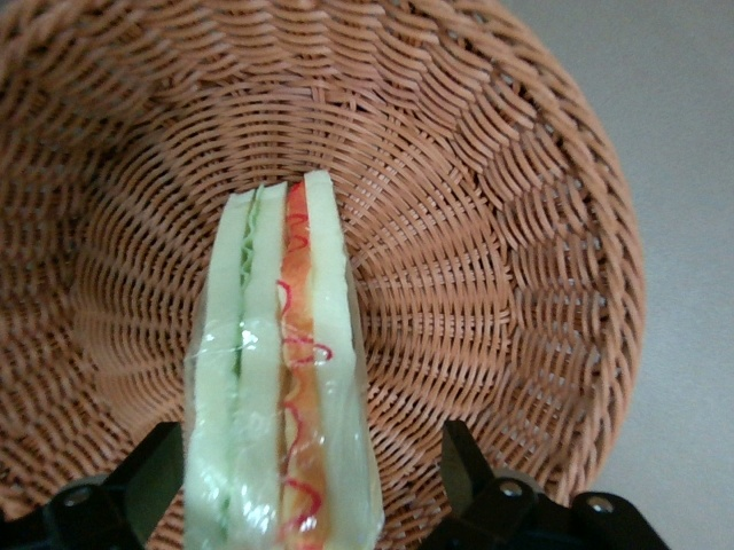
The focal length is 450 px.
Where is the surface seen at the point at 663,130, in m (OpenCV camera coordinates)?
(0.135, -0.070, 0.204)

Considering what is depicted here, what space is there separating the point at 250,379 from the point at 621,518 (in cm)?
9.9

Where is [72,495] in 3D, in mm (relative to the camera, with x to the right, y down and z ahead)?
(-68, 49, 101)

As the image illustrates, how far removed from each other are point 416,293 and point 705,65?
164mm

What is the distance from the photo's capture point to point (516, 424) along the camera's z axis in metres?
0.21

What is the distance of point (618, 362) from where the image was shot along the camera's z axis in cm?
17.3

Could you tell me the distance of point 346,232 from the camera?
0.675ft

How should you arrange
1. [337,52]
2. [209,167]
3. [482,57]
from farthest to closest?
1. [209,167]
2. [337,52]
3. [482,57]

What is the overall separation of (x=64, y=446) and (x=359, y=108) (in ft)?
0.69

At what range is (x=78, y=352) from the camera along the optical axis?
0.734ft

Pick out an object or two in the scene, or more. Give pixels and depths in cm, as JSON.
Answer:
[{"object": "basket weave", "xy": [481, 228], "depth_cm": 20.4}, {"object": "sandwich", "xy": [281, 379], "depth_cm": 13.1}]

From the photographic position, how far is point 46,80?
0.549 ft

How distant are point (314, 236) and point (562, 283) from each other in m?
0.10

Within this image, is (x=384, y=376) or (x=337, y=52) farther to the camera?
(x=384, y=376)

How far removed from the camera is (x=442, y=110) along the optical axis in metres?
0.18

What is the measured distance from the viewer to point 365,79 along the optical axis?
0.623 feet

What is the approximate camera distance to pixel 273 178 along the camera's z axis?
0.669ft
